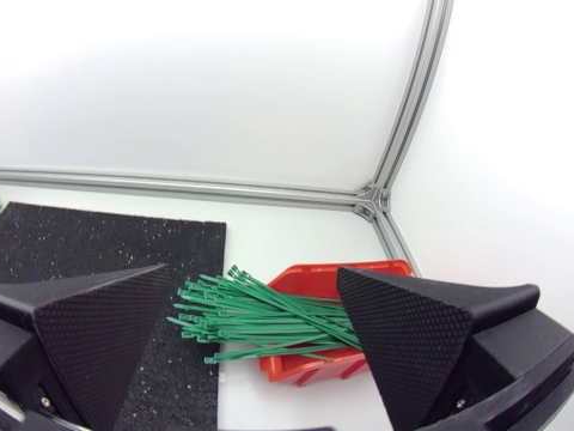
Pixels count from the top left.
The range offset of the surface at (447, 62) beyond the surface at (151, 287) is 32 cm.
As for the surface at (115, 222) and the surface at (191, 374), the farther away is the surface at (115, 222).
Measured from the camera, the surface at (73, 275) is 37 cm away.
